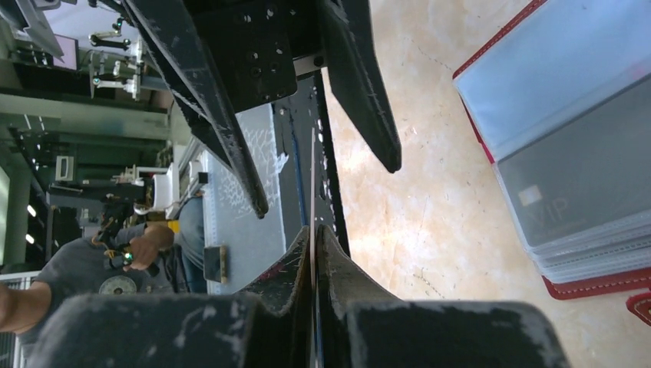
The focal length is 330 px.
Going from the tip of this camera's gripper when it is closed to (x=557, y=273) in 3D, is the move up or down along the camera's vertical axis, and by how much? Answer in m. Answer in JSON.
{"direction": "down", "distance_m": 0.025}

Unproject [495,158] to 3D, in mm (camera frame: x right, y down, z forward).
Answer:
(103, -17, 201)

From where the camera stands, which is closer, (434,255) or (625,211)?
(625,211)

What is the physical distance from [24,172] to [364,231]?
5277 millimetres

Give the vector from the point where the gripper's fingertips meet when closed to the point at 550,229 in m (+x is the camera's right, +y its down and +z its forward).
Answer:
(0.118, 0.002, 0.018)

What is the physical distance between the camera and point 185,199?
93.7 cm

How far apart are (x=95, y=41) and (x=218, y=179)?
2729mm

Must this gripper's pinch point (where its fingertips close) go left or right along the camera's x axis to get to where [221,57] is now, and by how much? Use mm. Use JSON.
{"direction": "left", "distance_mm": 45}

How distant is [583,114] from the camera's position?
0.521 ft

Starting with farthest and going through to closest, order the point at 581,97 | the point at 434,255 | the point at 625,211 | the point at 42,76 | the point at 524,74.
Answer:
the point at 42,76 > the point at 434,255 > the point at 524,74 > the point at 581,97 > the point at 625,211

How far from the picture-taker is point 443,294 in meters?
0.25

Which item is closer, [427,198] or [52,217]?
[427,198]

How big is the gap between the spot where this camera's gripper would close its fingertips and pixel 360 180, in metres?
0.19

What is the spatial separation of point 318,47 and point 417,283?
0.20m

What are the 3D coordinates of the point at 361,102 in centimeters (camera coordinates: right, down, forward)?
(1.4, -3.3, 13.2)

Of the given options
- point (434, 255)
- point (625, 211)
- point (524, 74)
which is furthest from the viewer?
point (434, 255)

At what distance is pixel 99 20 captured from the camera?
10.245 ft

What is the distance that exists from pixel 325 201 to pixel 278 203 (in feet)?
0.38

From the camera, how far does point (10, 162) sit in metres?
3.88

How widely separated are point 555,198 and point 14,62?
534.6 cm

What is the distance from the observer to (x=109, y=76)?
10.515ft

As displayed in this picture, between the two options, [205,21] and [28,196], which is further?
[28,196]

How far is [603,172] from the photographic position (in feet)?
0.49

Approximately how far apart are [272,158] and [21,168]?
5.06m

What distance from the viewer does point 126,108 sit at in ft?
14.86

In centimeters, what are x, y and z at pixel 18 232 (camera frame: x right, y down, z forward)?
(-370.4, 55.8, 394.8)

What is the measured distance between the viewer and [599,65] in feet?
0.52
